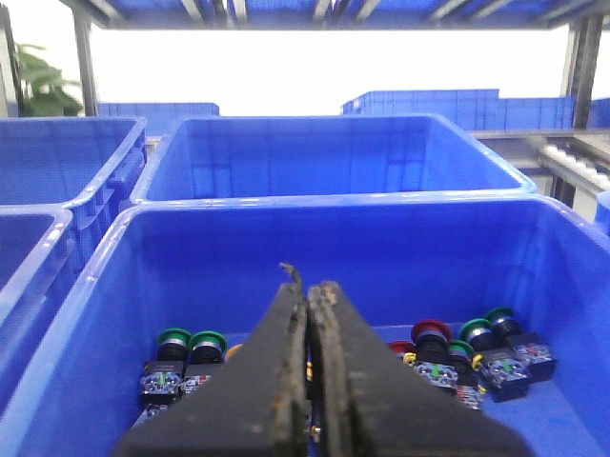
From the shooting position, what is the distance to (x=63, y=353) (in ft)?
0.92

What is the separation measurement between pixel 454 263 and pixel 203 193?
0.44 m

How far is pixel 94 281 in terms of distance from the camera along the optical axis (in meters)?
0.34

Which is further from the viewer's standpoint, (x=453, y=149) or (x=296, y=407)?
(x=453, y=149)

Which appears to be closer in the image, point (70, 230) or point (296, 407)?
point (296, 407)

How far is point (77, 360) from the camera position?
30.0cm

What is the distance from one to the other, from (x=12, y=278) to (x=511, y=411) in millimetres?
433

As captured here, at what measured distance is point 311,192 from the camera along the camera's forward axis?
80.7 cm

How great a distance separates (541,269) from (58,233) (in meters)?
0.46

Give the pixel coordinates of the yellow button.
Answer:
(234, 350)

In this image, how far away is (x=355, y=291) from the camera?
19.79 inches

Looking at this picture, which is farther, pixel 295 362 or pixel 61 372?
pixel 61 372

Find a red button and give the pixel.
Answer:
[431, 332]

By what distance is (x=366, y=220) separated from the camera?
0.47 m

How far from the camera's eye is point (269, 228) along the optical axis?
459 millimetres

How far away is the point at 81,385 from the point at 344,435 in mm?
287

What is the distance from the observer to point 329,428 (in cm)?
7.7

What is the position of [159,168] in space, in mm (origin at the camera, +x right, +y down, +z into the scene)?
(-173, -45, 554)

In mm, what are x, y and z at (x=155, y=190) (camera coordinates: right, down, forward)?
(-167, -18, 522)
